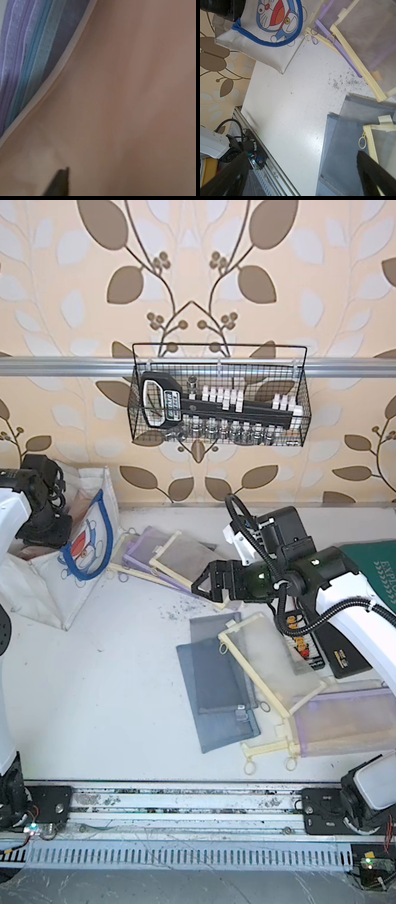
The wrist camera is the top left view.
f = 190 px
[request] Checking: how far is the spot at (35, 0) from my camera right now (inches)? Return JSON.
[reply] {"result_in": 4.2}
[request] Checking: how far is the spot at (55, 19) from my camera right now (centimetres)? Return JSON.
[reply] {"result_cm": 11.7}
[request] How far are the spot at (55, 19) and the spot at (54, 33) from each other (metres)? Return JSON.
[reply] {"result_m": 0.009}
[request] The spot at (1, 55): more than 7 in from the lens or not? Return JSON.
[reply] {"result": false}
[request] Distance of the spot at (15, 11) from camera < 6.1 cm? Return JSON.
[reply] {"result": false}
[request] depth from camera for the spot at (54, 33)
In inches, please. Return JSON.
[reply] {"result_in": 4.8}
